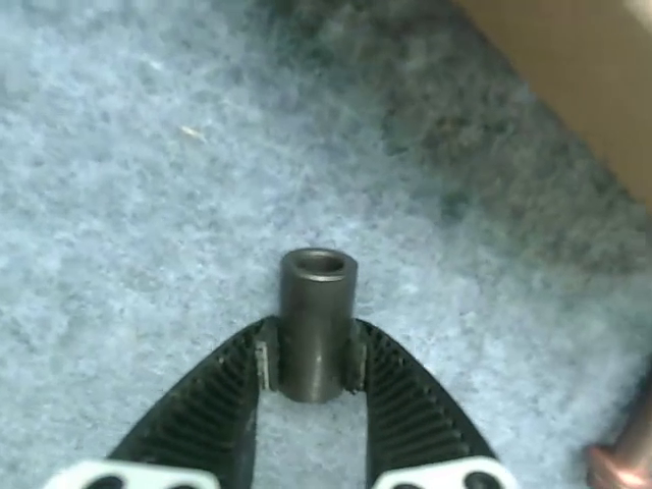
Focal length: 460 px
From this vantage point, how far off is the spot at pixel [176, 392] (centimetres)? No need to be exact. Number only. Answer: 9
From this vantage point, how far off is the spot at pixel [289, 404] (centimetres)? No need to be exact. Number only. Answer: 13
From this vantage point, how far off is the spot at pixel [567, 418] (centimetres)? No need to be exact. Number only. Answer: 13
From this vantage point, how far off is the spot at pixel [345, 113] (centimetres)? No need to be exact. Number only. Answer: 10
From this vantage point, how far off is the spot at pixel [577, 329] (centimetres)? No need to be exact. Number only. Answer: 12
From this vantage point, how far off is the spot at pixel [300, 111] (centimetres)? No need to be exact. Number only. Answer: 10
